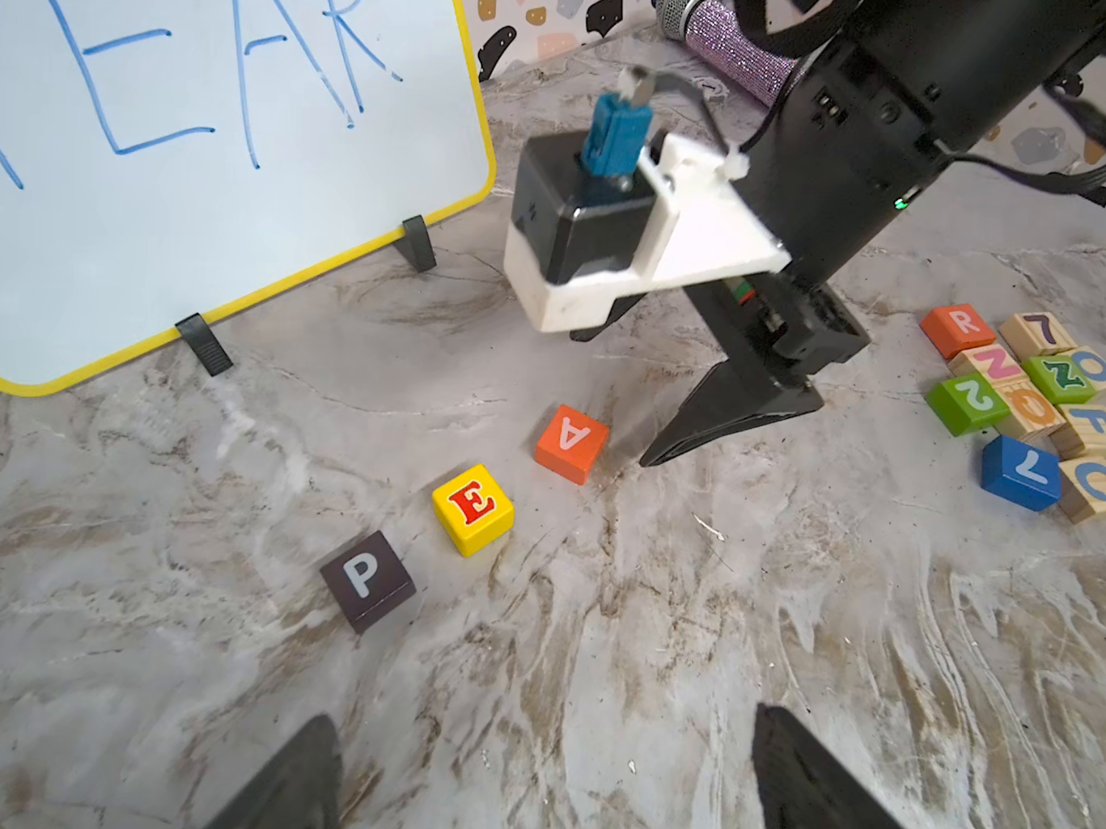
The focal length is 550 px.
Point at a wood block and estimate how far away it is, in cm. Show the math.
Pixel: (1099, 493)
Edges: (1087, 457), (1102, 515)
Apparent size = √((1102 - 1087)² + (515 - 457)²) = 60 px
True size ≈ 3.1 cm
Distance = focal length · true size / apparent size = 550 · 3.1 / 60 = 28.4 cm
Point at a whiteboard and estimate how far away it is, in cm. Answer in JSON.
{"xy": [106, 125], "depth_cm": 24.9}
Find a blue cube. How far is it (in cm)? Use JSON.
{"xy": [1018, 466], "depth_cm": 29.5}
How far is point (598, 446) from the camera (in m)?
0.28
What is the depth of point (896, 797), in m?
0.22
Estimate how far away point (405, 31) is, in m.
0.31
